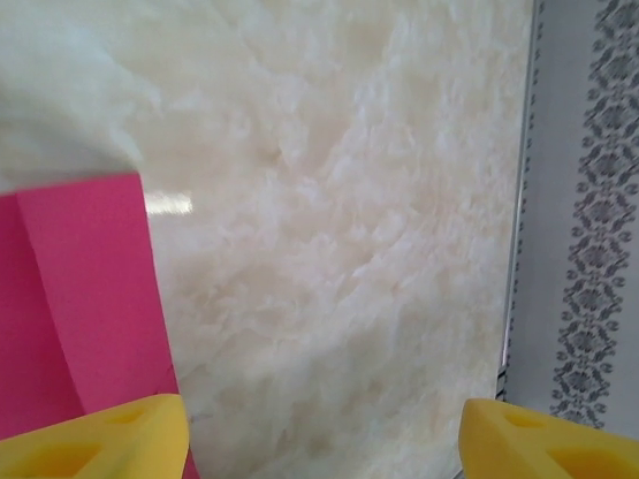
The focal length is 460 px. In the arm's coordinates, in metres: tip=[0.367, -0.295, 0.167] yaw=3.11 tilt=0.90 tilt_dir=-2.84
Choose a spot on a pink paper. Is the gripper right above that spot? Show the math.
Pink paper: at (63, 334)
Where the gripper would land: (57, 290)
Error right in the picture ≈ 0.001 m
Error up in the picture ≈ -0.020 m
Picture right, in the arm's axes = (cos(yaw), sin(yaw)) = (cos(3.11), sin(3.11)) = (-1.000, 0.032)
Picture up, in the arm's axes = (-sin(yaw), cos(yaw)) = (-0.032, -1.000)
Move = error right × picture right + error up × picture up = 0.001 × (-1.000, 0.032) + (-0.020) × (-0.032, -1.000) = (0.000, 0.020) m
Goal = tip + move = (0.367, -0.295) + (0.000, 0.020) = (0.367, -0.275) m
Length of the move = √(0.000² + 0.020²) = 0.02000 m
Lined up (within 0.02 m)? 0.02000 ≥ 0.02, so no
